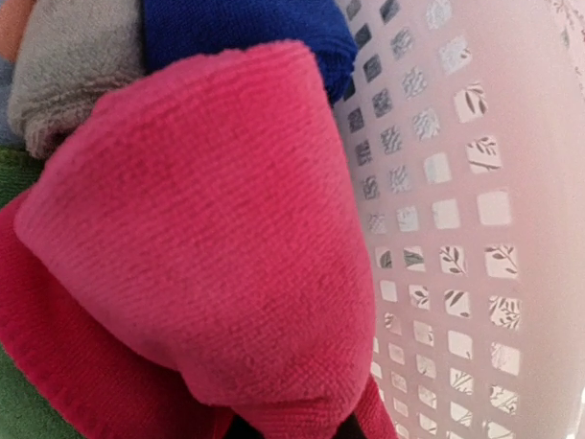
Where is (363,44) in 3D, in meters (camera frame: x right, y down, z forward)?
(0.036, -0.089, 0.147)

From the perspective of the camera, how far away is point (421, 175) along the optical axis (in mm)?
145

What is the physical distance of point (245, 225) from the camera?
0.170ft

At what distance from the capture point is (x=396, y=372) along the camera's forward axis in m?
0.143

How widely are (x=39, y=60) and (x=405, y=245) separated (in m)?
0.159

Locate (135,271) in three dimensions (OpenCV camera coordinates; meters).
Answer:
(-0.025, 0.009, 0.048)

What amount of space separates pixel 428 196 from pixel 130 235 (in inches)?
5.26

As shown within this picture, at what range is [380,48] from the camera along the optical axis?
145 mm

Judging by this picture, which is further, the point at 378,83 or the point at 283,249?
the point at 378,83

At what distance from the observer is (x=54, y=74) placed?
7.1 cm

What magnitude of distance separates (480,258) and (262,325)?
136 mm

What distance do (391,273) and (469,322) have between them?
5.4 centimetres

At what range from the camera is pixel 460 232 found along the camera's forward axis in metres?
0.146

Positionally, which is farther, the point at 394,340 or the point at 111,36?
the point at 394,340

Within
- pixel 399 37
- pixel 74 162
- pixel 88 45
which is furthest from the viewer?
pixel 399 37

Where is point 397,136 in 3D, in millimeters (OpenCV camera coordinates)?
(50, -39, 146)

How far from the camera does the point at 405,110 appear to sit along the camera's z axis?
0.477 feet

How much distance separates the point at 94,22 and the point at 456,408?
235mm

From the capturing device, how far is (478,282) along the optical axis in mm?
146

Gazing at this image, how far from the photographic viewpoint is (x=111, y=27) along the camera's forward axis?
0.256 feet

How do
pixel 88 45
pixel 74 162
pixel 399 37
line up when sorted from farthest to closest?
1. pixel 399 37
2. pixel 88 45
3. pixel 74 162

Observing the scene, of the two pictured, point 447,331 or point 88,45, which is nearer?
point 88,45
